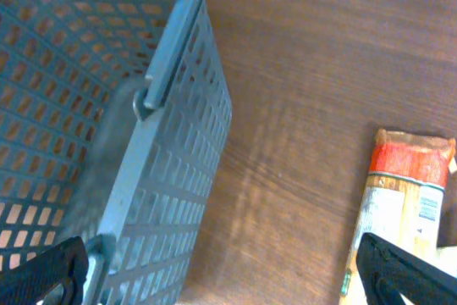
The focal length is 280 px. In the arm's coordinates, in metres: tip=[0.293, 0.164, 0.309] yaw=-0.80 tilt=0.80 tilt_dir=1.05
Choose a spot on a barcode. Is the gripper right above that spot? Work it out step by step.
Barcode: at (429, 204)
Going straight down, the gripper lands at: (285, 243)
Gap right in the image ≈ 0.175 m
Gap up in the image ≈ 0.046 m
Image right, in the arm's axes = (cos(yaw), sin(yaw)) = (cos(-0.80), sin(-0.80)) = (0.697, -0.717)
Image up, in the arm's axes = (-sin(yaw), cos(yaw)) = (0.717, 0.697)
Move = gap right × image right + gap up × image up = 0.175 × (0.697, -0.717) + 0.046 × (0.717, 0.697) = (0.155, -0.093) m
Target = tip + move = (0.293, 0.164) + (0.155, -0.093) = (0.448, 0.071) m
Distance to move = √(0.155² + (-0.093)²) = 0.181 m
Lined up (within 0.02 m)? 0.181 ≥ 0.02, so no
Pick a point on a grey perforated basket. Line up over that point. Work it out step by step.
Grey perforated basket: at (72, 169)
Going straight down, the gripper lands at: (285, 243)
Gap right in the image ≈ -0.335 m
Gap up in the image ≈ 0.113 m
Image right, in the arm's axes = (cos(yaw), sin(yaw)) = (cos(-0.80), sin(-0.80)) = (0.697, -0.717)
Image up, in the arm's axes = (-sin(yaw), cos(yaw)) = (0.717, 0.697)
Move = gap right × image right + gap up × image up = -0.335 × (0.697, -0.717) + 0.113 × (0.717, 0.697) = (-0.152, 0.319) m
Target = tip + move = (0.293, 0.164) + (-0.152, 0.319) = (0.141, 0.483) m
Distance to move = √((-0.152)² + 0.319²) = 0.353 m
Lined up before moving (within 0.02 m)? 0.353 ≥ 0.02, so no
